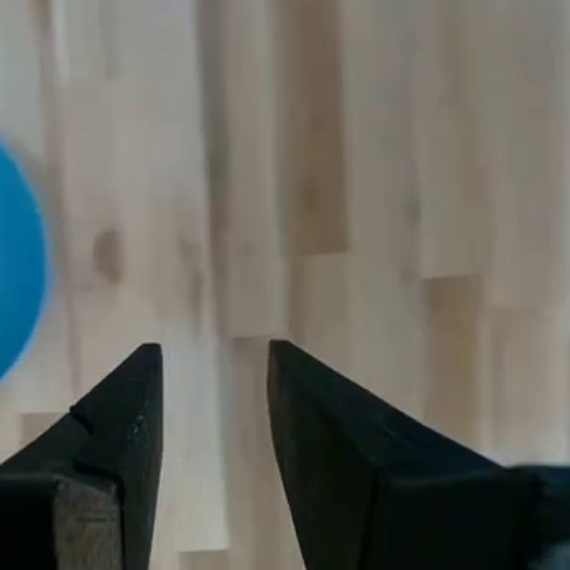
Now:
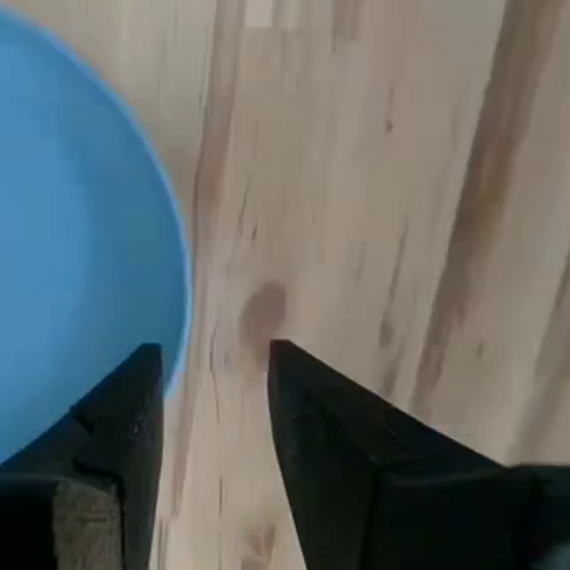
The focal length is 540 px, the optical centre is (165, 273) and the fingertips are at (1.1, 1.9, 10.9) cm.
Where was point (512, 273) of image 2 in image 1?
[248, 197]
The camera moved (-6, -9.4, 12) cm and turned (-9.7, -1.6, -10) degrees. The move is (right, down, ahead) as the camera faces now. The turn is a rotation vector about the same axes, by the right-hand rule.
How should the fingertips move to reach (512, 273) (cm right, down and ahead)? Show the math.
Same point in image 1: (248, 197)
Lens distortion: small
Corrected for the turn = (248, 197) rotated by (9.7, 1.6, 10) degrees = (288, 118)
Parallax in x = 288 - 512 = -224 px
Pixels from centre = 288 - 165 = 123 px
Depth = (focal length · move right - pixels from centre · move ahead) / parallax = (540 · (-6) - 123 · 12) / (-224) = (-3240 - 1476) / (-224) = -4716 / (-224) = 21.1 cm
Right of the camera = (x - centre x) · depth / focal length = (512 - 165) · 21.1 / 540 = 13.6 cm
Down from the camera = (y - centre y) · depth / focal length = (273 - 273) · 21.1 / 540 = 0.0 cm
Offset = (right, down, depth) - fingertips = (13.6, 0.0, 21.1) - (1.1, 1.9, 10.9) = (12.5, -1.9, 10.2) cm
Would the fingertips close on that exact spot? no
